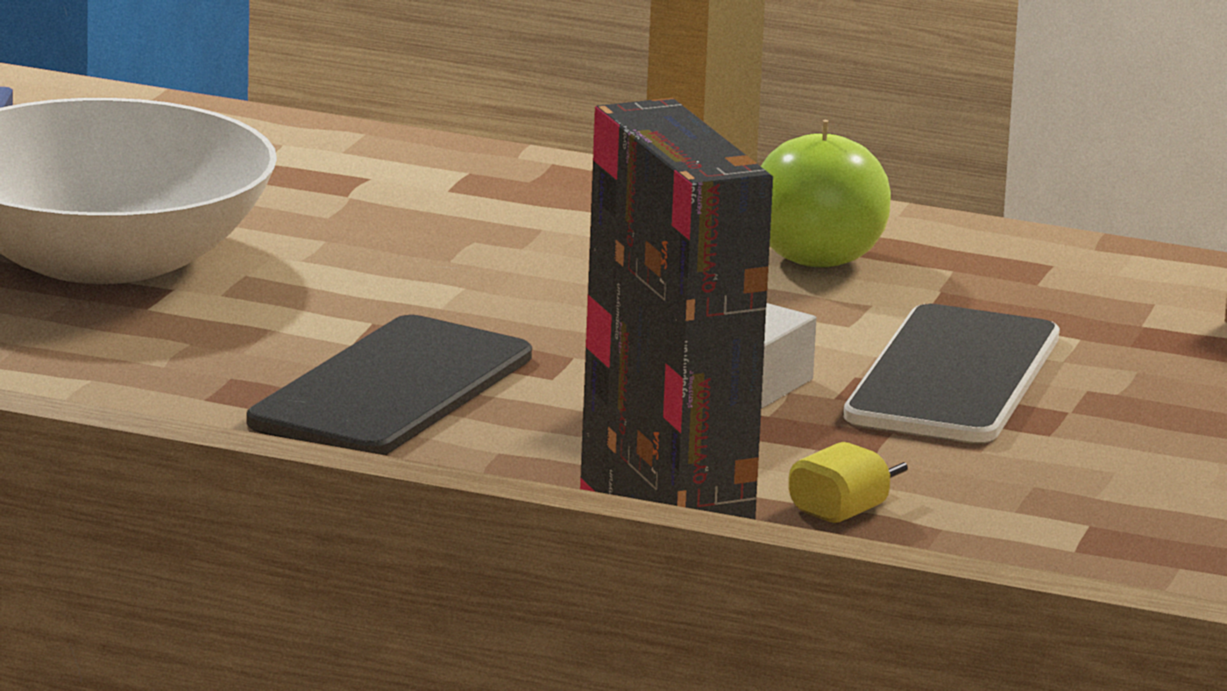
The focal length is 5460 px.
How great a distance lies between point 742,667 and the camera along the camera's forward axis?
214.8 centimetres

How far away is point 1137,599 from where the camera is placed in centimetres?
208.9

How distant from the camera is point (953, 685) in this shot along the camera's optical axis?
2.119 metres

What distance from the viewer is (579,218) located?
2770mm

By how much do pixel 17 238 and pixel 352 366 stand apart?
0.189 metres

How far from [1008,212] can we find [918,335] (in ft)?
7.155

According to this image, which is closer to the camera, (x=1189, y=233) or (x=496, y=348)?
(x=496, y=348)

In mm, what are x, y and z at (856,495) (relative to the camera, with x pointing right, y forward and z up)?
(107, 2412, -66)

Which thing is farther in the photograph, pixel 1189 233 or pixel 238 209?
pixel 1189 233

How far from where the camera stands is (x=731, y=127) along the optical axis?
14.224 feet

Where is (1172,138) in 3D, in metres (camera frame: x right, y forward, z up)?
(0.481, 4.708, 0.179)

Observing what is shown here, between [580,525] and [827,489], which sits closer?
[580,525]

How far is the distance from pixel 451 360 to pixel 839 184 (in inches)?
9.41

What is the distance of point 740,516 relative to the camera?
2.336m

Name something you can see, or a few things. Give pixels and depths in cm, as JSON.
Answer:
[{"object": "phone", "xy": [952, 373], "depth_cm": 256.9}, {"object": "box", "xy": [674, 311], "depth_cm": 230.1}]

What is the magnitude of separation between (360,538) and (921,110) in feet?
10.966

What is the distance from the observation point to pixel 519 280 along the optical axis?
268.6 cm

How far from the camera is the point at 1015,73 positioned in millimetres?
4736
